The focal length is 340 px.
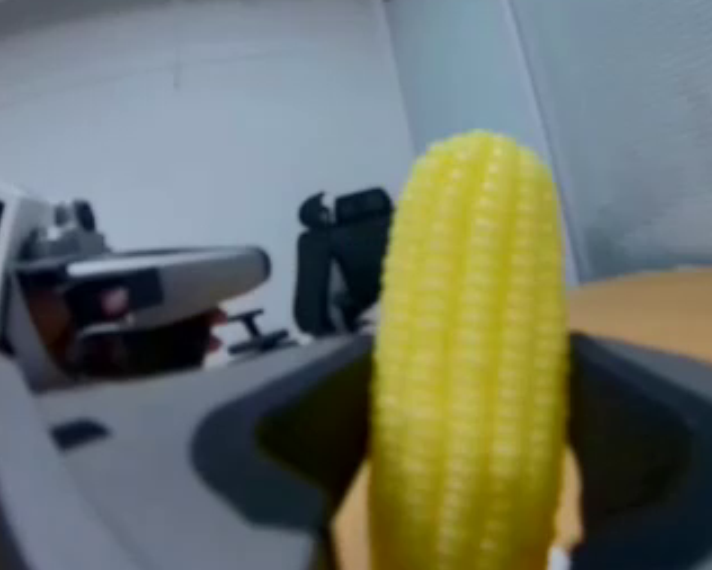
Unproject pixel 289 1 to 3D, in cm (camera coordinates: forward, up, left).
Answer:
(182.5, 180.7, 58.6)

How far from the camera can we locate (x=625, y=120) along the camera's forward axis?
607mm

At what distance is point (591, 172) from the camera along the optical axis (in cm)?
78.6

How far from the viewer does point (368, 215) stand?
6.927 feet

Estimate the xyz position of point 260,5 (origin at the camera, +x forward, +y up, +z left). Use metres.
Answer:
(1.811, 1.733, 0.771)

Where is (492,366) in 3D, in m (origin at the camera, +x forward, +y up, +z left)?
(0.092, -0.024, -0.036)

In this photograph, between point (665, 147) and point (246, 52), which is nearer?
point (665, 147)

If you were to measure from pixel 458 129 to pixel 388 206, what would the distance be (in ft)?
2.512

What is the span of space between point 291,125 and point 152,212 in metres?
0.979

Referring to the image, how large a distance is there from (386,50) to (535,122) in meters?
1.505

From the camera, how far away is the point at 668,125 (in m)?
0.501

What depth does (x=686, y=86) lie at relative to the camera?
415 millimetres

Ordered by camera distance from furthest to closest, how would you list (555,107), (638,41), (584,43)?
(555,107), (584,43), (638,41)

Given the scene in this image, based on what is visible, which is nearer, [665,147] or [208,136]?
[665,147]

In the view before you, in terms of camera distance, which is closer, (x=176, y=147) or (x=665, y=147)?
(x=665, y=147)

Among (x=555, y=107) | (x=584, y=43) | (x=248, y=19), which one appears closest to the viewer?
(x=584, y=43)

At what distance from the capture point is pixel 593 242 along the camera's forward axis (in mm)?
887

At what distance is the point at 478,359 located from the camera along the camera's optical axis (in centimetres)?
9.2

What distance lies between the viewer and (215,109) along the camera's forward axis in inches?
75.53

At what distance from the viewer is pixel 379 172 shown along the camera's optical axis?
2.118 m

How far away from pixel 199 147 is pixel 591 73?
2.074 meters

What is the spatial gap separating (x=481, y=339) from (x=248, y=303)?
7.157 ft

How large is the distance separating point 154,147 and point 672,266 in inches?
98.91
